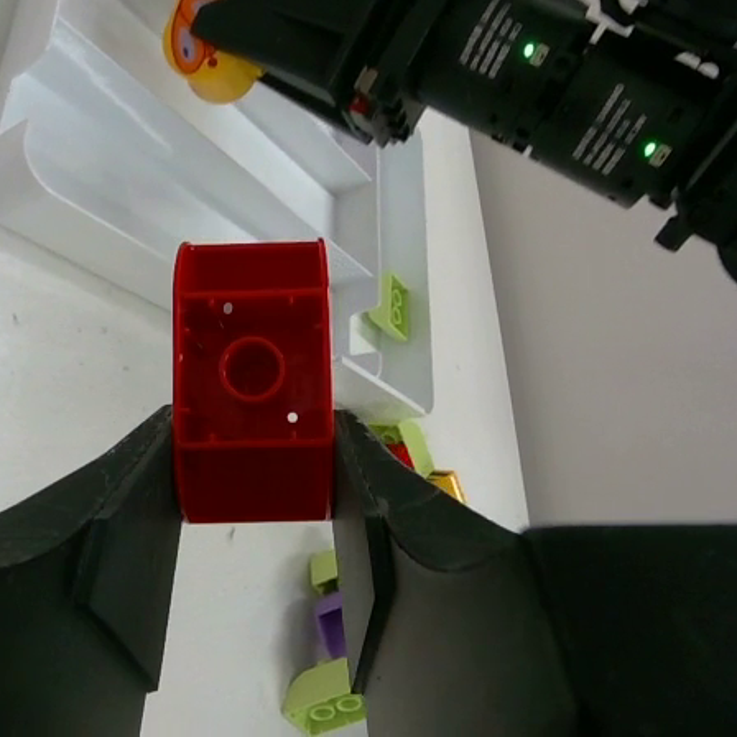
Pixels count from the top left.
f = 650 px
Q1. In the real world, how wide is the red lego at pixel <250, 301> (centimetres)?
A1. Around 3.2 centimetres.

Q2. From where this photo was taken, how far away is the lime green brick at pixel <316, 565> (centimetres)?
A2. Around 38.0 centimetres.

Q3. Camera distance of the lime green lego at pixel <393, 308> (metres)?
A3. Around 0.494 metres.

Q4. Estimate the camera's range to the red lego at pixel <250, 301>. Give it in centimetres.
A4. Around 13.3 centimetres.

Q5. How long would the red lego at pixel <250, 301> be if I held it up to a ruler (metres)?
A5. Around 0.058 metres.

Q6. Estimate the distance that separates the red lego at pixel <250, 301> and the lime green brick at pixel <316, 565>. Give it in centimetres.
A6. Around 28.3 centimetres.

